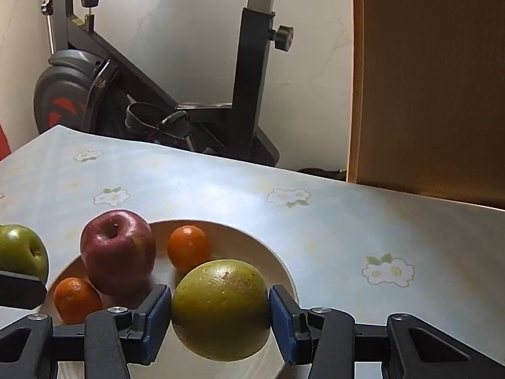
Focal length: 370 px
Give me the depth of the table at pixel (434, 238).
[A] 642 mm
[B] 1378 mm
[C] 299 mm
C
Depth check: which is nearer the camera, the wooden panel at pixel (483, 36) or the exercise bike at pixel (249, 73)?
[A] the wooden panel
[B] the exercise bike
A
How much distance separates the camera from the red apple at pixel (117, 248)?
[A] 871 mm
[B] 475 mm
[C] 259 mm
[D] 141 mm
C
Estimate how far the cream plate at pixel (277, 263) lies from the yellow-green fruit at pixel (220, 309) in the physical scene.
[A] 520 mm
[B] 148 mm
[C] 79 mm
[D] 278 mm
B
